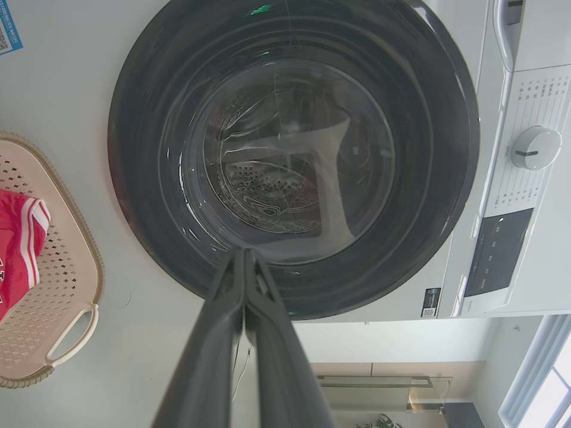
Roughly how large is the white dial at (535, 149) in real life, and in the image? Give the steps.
True size ~ 5.2 cm
Endpoints: (529, 169), (543, 126)
Size in the image = sqrt((543 - 529)**2 + (169 - 126)**2) = 45 px
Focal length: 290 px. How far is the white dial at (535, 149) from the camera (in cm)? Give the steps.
Depth = focal length * true size / size in the image = 290 * 5.2 / 45 = 33.5 cm
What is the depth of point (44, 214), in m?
0.396
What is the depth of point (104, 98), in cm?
36.3
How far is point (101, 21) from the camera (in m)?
0.324
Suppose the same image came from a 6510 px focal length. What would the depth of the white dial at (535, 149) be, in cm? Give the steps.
Depth = focal length * true size / size in the image = 6510 * 5.2 / 45 = 752.3 cm
